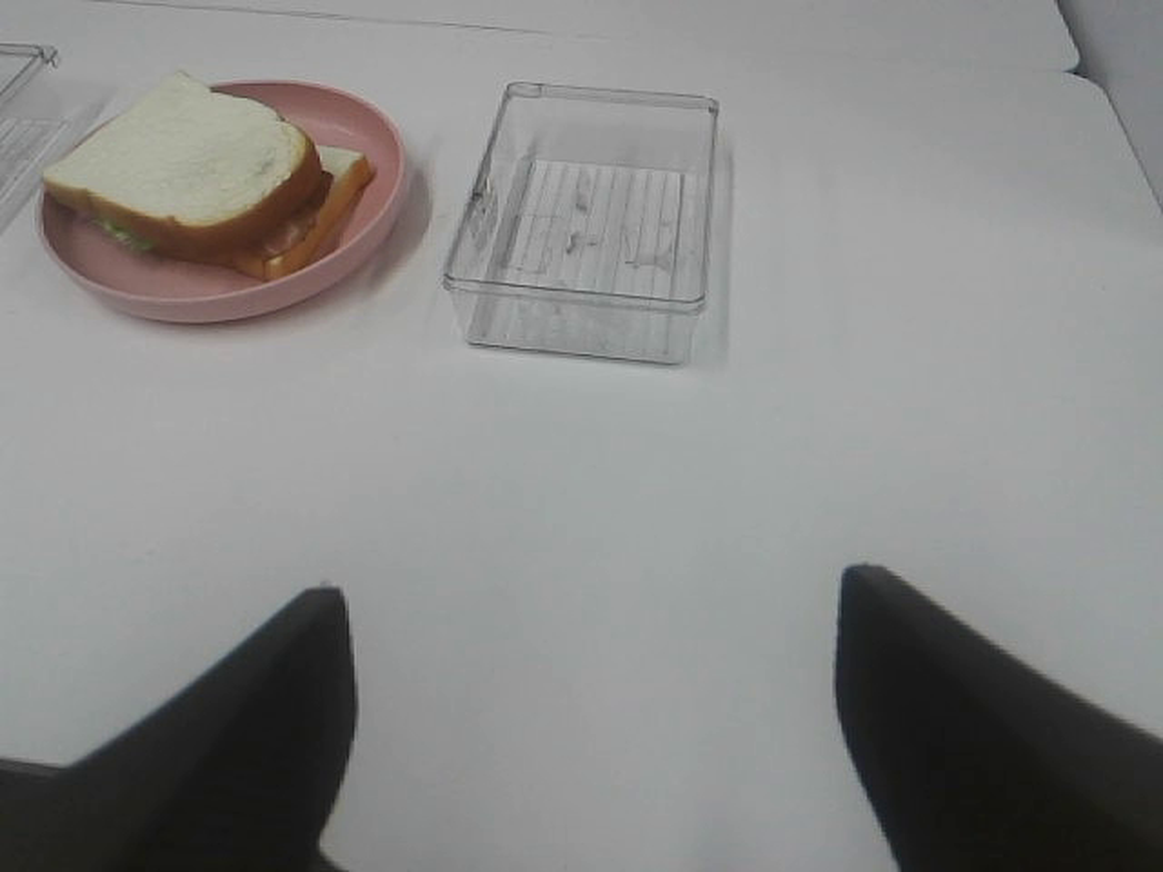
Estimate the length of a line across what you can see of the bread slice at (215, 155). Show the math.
True size ≈ 10.5 cm
Endpoints: (120, 228), (273, 112)
Size in pixels = √((273 − 120)² + (228 − 112)²) = 192 px
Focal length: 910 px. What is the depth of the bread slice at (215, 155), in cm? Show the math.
Depth = focal length × true size ÷ size in pixels = 910 × 10.5 ÷ 192 = 49.8 cm
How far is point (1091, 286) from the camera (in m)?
0.510
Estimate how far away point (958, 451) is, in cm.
43.6
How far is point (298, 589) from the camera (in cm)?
38.9
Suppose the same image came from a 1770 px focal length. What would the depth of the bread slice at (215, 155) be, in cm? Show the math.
Depth = focal length × true size ÷ size in pixels = 1770 × 10.5 ÷ 192 = 96.8 cm
